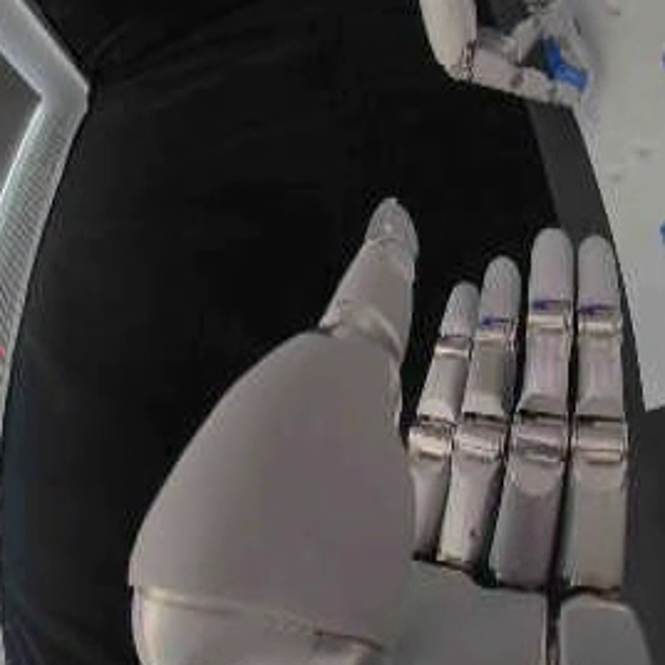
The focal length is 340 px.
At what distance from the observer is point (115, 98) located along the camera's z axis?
1351 millimetres

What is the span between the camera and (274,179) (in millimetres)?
917

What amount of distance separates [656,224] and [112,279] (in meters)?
1.242

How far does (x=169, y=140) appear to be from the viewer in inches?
43.73

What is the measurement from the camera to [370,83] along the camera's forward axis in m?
0.918

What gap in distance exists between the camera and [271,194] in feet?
2.973

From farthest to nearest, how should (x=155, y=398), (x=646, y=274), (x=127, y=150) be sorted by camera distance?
(x=127, y=150)
(x=155, y=398)
(x=646, y=274)

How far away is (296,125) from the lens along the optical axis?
95.2 cm

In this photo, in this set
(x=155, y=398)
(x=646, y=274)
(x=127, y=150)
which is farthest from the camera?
(x=127, y=150)

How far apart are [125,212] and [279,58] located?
68.3 cm

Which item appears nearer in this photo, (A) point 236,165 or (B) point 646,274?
(B) point 646,274

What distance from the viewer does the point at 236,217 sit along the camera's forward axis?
919 mm

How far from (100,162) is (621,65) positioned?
1.642 meters

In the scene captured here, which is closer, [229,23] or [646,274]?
[646,274]

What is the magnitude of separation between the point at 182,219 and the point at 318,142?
445 millimetres

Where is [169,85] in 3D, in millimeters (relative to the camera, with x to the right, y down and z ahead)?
(-695, -832, 1228)

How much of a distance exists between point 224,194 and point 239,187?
0.161ft

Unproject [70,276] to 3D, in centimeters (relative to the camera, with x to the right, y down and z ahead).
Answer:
(-93.8, -17.3, 102.6)

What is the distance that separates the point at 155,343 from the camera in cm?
87.1

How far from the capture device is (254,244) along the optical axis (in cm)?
87.7

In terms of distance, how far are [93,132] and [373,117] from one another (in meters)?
1.349

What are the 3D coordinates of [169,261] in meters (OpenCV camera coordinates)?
(-0.476, -0.169, 0.940)
